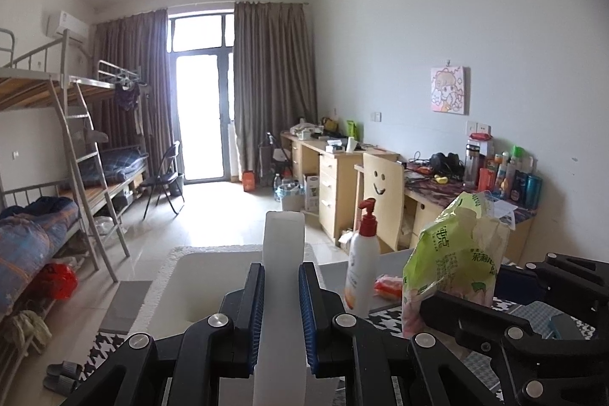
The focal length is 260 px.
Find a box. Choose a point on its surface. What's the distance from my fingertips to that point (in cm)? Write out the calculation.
Where the fingertips would meet: pixel (279, 271), depth ≈ 13.1 cm
Box: pixel (310, 182), depth ≈ 259.1 cm
Forward = object depth - fingertip depth = 259.1 - 13.1 = 246.0 cm
Right of the fingertips ≈ 30.3 cm
Down from the fingertips ≈ -24.3 cm
Distance = √(forward² + right² + down²) = √(246.0² + 30.3² + (-24.3)²) = 249.0 cm
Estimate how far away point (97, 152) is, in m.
1.567
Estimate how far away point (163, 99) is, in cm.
312.0
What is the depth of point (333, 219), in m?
2.000
